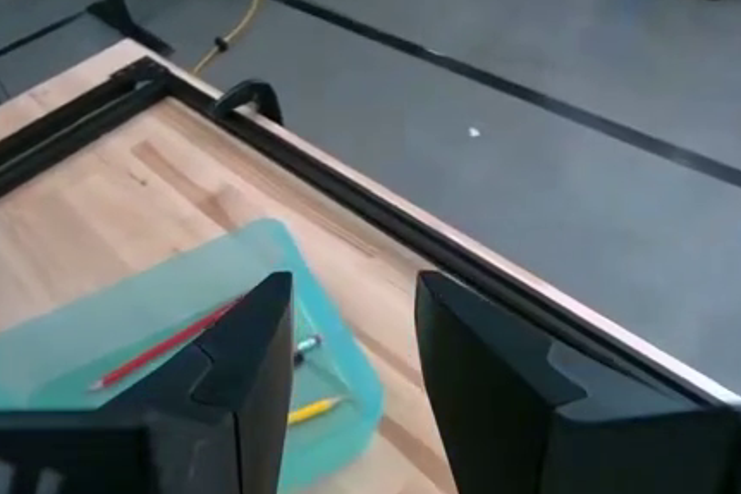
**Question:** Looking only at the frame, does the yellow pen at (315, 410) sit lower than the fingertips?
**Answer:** Yes.

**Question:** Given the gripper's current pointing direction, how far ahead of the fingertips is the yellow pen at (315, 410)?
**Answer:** 9.1 in ahead.

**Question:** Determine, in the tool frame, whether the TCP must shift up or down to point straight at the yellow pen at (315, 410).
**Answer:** Move the gripper down.

